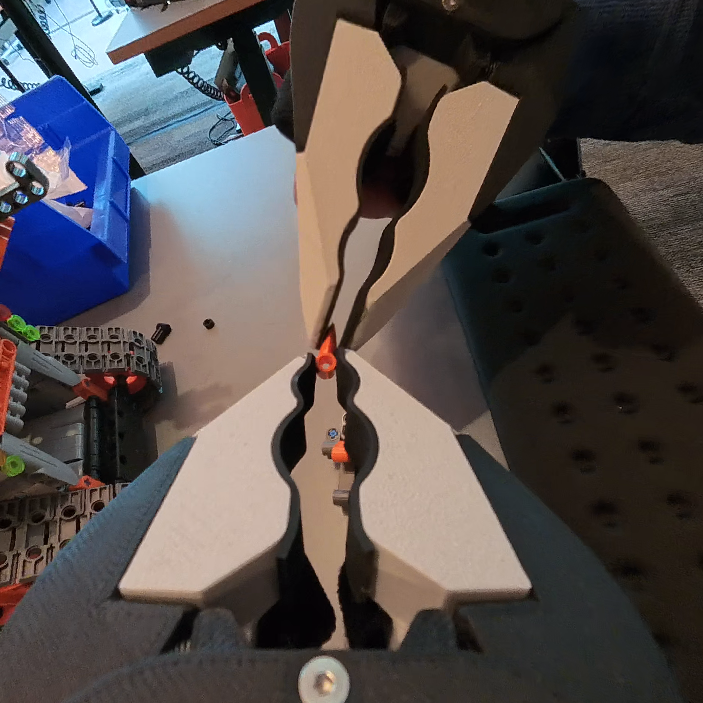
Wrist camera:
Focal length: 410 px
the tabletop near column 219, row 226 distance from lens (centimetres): 37.8
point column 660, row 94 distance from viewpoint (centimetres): 24.0
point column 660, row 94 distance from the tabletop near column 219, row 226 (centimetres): 31.0
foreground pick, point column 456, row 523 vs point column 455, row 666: point column 455, row 666
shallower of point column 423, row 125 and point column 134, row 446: point column 423, row 125
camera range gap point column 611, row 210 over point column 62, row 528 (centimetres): 7.8
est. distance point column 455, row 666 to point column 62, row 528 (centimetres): 19.0
